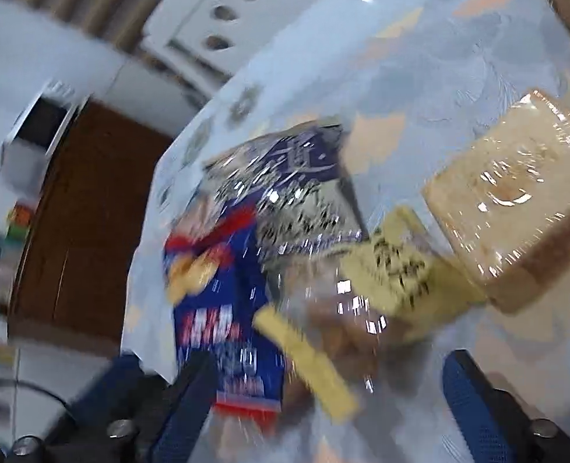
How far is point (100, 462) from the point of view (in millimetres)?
59

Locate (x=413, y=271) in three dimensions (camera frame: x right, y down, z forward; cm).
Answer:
(5.0, 1.6, 13.4)

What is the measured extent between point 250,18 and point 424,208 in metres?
0.552

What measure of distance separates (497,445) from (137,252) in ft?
1.776

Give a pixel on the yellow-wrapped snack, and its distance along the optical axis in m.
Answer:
[394,271], 0.137 m

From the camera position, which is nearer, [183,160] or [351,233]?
[351,233]

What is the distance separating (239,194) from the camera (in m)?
0.224

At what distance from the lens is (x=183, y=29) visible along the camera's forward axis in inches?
22.85

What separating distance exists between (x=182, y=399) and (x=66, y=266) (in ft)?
4.298

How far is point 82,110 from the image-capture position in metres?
1.435

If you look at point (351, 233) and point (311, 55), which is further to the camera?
point (311, 55)

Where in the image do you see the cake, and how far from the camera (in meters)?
(524, 197), 0.103 meters

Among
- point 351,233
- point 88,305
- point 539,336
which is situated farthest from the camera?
point 88,305

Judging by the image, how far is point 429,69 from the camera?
0.205 metres

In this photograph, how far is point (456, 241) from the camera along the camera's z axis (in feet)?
0.392

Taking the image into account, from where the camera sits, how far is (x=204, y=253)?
0.192m

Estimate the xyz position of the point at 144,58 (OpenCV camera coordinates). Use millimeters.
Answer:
(-715, -864, 1546)

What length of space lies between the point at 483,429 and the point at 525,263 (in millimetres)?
59

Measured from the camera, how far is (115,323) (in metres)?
1.202
